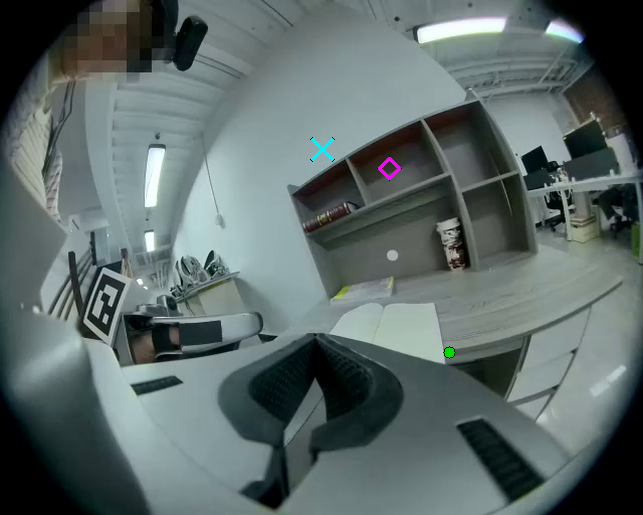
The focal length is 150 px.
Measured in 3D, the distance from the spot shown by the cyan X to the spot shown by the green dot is 90.5 centimetres.
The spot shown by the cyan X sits 68.1 centimetres from the camera.
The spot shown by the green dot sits 19.7 centimetres from the camera.
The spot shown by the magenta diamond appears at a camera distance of 54.7 centimetres.
